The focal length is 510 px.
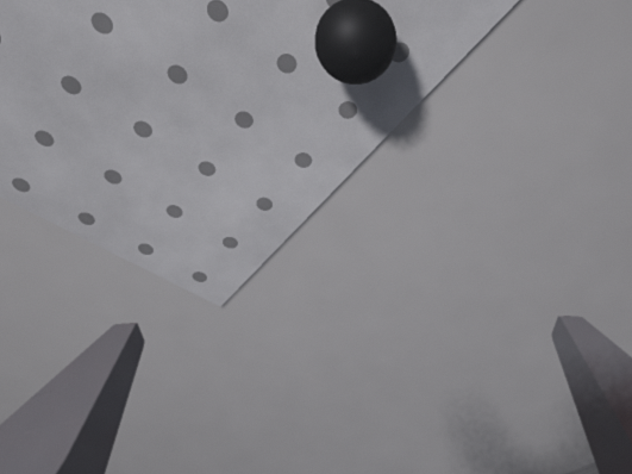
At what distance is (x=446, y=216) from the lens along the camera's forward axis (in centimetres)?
33.4

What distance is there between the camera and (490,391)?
1.506ft

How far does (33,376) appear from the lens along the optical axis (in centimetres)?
46.6

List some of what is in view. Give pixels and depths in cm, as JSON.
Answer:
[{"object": "ball", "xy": [355, 41], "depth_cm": 22.4}]

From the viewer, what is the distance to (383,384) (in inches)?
17.99

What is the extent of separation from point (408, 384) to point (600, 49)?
0.311 m

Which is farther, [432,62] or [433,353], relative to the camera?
[433,353]

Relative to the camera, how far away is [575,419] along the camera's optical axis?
0.485m

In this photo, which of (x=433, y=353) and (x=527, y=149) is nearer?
(x=527, y=149)

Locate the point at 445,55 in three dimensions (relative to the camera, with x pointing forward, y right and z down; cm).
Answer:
(26.4, 6.9, -9.6)

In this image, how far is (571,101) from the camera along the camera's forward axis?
27.9cm

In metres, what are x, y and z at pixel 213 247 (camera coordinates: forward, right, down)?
(0.357, -0.071, 0.007)

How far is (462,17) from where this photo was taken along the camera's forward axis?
251mm

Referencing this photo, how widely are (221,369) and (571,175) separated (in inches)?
12.64

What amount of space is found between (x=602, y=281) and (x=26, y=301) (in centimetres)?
43.8

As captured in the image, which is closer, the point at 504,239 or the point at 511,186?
the point at 511,186

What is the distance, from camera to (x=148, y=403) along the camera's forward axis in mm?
488

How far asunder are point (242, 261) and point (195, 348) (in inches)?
4.45
